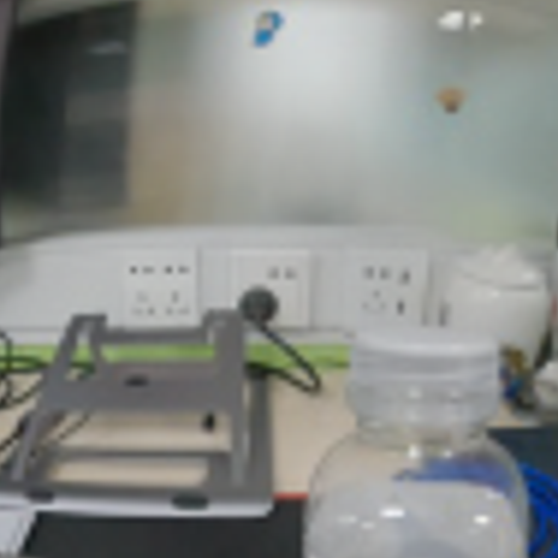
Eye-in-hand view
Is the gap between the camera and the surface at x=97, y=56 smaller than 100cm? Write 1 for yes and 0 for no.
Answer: 1
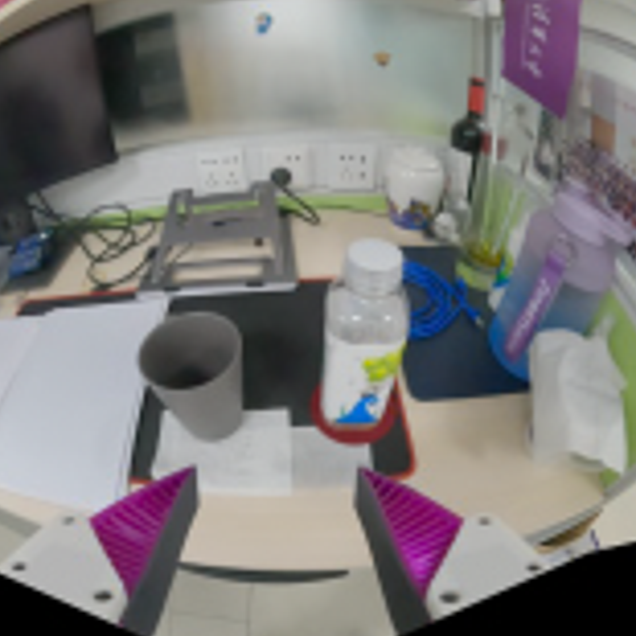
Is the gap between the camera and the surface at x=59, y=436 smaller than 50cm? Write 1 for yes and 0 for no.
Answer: 1
